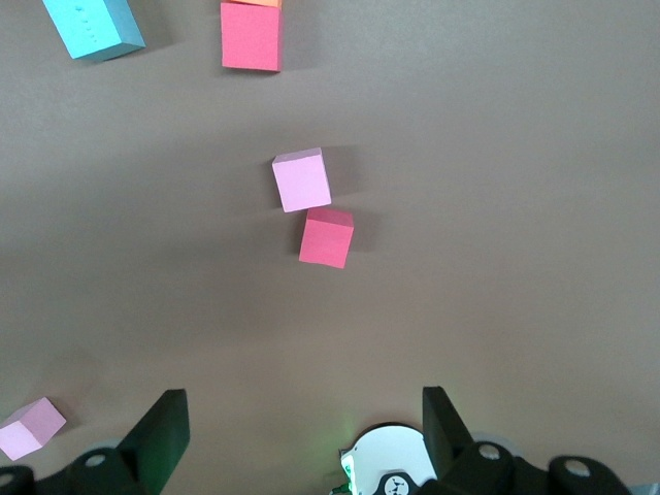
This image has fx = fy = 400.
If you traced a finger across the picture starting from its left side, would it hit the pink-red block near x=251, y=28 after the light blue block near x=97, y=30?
yes
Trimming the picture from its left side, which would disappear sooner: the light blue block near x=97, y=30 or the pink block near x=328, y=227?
the light blue block
